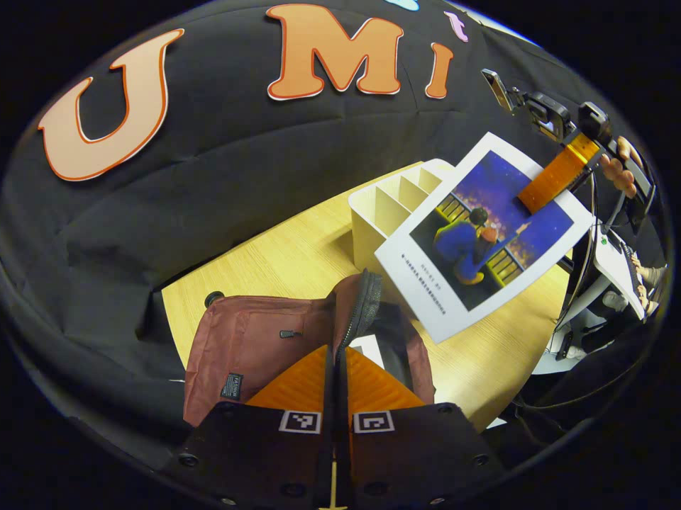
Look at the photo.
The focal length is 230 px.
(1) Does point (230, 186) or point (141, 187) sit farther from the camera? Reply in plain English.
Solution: My answer is point (230, 186).
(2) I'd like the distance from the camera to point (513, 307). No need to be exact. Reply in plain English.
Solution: Point (513, 307) sits about 42 cm away.
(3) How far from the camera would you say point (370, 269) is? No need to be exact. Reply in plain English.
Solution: 48 cm from the camera.
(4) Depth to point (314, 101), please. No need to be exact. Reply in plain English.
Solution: It's about 36 cm away.
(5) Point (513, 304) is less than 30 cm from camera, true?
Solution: no
